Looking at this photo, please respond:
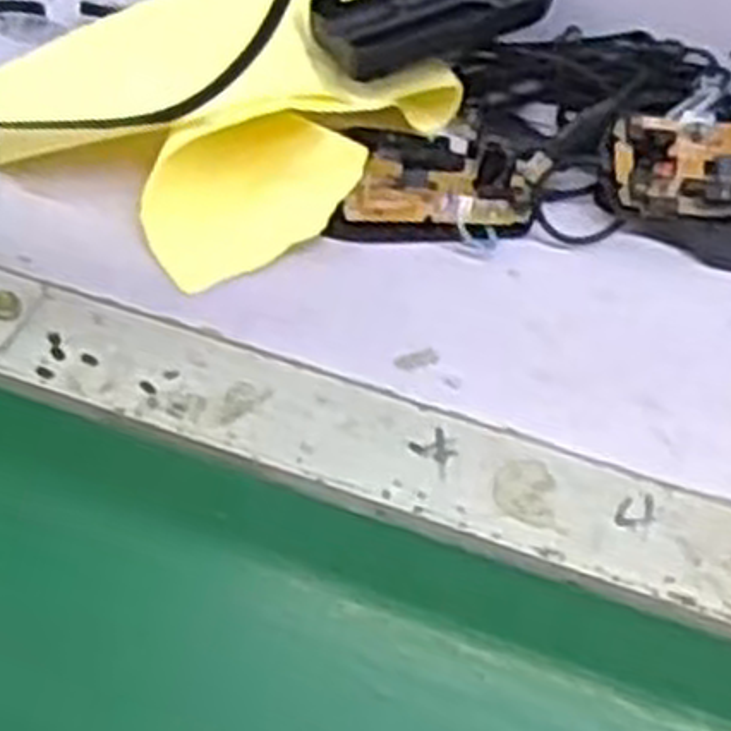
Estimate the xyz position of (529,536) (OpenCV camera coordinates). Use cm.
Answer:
(5.5, 5.7, 46.0)

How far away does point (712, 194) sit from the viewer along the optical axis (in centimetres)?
56.5

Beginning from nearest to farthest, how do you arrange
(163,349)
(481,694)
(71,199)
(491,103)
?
(481,694), (163,349), (71,199), (491,103)

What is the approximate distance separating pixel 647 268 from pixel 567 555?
0.153 meters

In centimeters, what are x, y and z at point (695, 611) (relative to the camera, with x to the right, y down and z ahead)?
(10.7, 8.0, 44.9)

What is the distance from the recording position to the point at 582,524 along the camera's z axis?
46.5cm

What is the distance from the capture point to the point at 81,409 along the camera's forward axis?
0.471 meters

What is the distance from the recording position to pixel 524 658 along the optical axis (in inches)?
16.85

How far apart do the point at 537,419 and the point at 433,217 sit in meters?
0.107

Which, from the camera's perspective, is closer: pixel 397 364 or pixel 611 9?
pixel 397 364

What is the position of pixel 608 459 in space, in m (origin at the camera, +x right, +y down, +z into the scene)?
(0.085, 0.033, 0.488)

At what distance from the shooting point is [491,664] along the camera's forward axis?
424 mm

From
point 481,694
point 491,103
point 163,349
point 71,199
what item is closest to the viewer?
point 481,694

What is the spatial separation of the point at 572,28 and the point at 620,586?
273mm

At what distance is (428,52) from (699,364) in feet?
0.591

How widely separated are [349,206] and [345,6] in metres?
0.099

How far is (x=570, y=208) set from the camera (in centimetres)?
57.5

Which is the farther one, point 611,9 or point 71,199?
point 611,9

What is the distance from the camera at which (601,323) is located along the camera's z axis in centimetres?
53.3

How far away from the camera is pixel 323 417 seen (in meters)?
0.485

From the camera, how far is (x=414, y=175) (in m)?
0.578

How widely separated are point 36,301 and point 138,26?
0.506 feet
